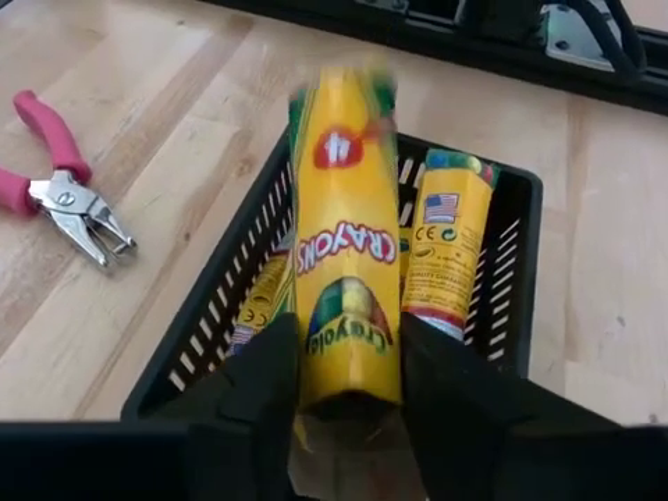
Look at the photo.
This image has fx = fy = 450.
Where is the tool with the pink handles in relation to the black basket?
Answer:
To the left of it
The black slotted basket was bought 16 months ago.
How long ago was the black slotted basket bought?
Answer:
The black slotted basket was bought 16 months ago.
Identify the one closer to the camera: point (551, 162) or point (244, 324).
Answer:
point (244, 324)
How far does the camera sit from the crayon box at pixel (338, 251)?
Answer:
4.1 inches
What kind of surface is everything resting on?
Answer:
A light wooden tabletop
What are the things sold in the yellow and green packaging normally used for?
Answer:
Coloring
